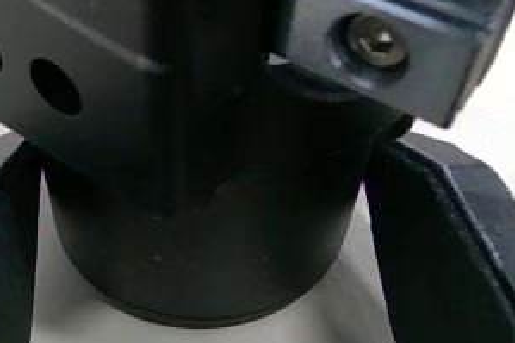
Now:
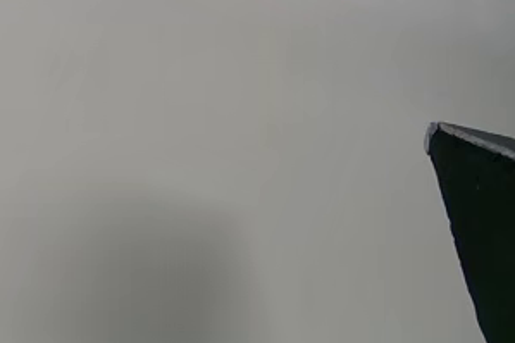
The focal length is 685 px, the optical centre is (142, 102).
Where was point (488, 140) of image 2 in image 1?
on the gripper
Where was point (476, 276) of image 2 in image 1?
on the gripper
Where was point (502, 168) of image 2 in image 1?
on the gripper
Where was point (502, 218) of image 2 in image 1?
on the gripper
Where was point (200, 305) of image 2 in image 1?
out of view
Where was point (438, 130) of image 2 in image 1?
on the gripper
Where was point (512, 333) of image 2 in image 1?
on the gripper
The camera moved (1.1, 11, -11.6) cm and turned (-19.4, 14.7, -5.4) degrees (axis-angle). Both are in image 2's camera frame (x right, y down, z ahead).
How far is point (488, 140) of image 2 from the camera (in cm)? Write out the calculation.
In image 1: it moves with the camera, so can't triangulate
Depth by eye ≈ 8.6 cm
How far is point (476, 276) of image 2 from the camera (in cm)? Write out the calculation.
In image 1: it moves with the camera, so can't triangulate
Depth by eye ≈ 8.7 cm
